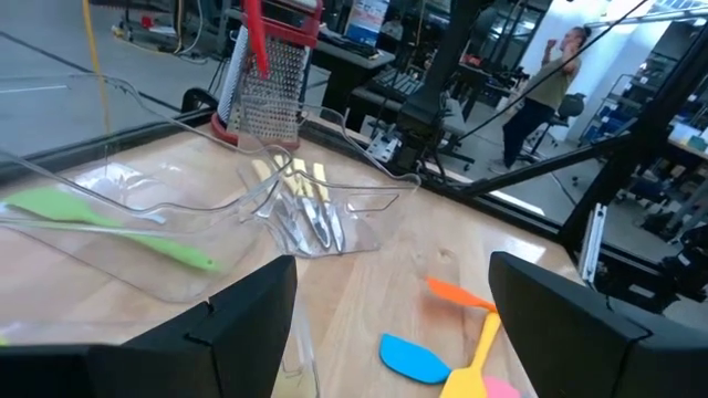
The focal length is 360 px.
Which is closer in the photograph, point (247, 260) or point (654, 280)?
point (247, 260)

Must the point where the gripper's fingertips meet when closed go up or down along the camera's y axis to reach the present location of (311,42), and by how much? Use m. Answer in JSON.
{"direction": "up", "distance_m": 0.270}

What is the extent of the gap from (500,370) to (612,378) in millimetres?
338

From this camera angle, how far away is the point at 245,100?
0.566 m

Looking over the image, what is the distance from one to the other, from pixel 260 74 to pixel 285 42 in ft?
0.207

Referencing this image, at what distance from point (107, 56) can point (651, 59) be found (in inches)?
226.54

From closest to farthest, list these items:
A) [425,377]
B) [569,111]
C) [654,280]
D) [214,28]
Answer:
[425,377]
[654,280]
[214,28]
[569,111]

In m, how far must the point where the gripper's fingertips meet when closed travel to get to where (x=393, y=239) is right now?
0.405

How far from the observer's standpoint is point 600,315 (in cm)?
6.5

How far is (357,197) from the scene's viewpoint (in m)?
0.394

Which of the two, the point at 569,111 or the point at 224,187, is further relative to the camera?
the point at 569,111

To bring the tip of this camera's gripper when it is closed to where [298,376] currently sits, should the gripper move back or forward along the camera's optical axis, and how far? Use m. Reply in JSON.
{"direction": "forward", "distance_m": 0.171}

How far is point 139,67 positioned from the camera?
3161 mm

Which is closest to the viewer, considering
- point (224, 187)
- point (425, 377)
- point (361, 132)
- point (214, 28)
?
point (425, 377)

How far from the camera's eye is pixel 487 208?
70.0 centimetres

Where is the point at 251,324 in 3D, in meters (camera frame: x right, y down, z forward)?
(-0.022, 0.025, 0.074)

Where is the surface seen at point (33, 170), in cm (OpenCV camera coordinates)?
(-34.4, -3.4, 37.7)

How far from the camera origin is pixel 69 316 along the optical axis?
26.2 centimetres

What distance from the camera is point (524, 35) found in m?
3.940

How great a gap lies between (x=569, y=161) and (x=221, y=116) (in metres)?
0.612

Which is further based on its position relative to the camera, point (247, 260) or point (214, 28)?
point (214, 28)

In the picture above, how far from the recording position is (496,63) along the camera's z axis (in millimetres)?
3749

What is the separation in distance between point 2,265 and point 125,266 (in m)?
0.082

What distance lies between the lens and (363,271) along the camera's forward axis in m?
0.424

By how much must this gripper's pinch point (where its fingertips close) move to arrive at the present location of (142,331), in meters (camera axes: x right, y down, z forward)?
(-0.174, 0.079, 0.161)

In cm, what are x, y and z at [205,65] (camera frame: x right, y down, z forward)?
(-159.0, -143.4, 373.3)

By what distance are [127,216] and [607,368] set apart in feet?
1.377
